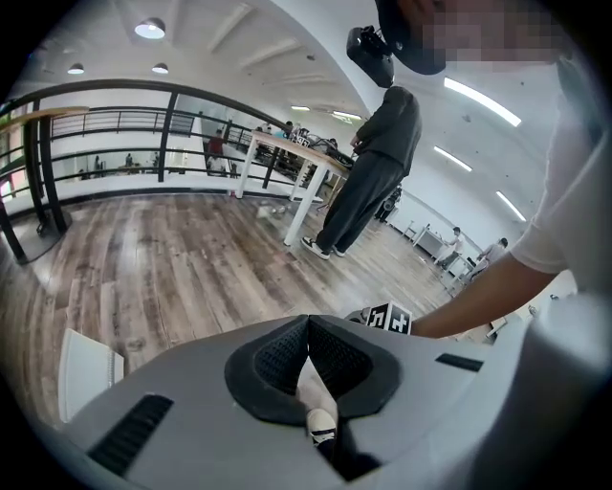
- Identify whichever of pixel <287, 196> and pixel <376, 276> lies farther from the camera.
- pixel <287, 196>
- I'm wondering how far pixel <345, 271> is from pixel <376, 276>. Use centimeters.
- 46 centimeters
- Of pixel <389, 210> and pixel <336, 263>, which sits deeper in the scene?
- pixel <389, 210>
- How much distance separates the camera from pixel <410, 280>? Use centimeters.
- 182 centimeters
